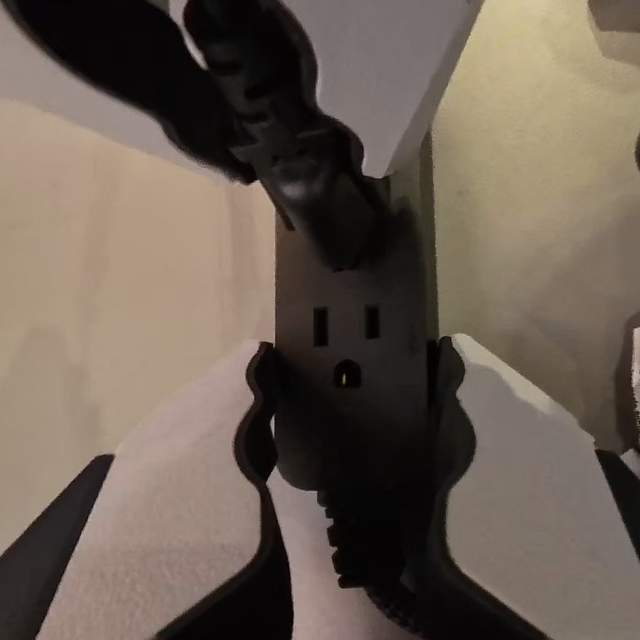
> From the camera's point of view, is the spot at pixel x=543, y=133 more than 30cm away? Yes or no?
No.
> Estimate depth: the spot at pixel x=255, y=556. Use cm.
7.0cm.
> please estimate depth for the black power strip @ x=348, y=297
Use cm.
Looks like 13.0cm.
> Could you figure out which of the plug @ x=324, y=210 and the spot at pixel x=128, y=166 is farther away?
That's the spot at pixel x=128, y=166.
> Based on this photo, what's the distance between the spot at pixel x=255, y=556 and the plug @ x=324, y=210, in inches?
Straight line: 2.7in.
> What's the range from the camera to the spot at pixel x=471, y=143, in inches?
About 6.2in.
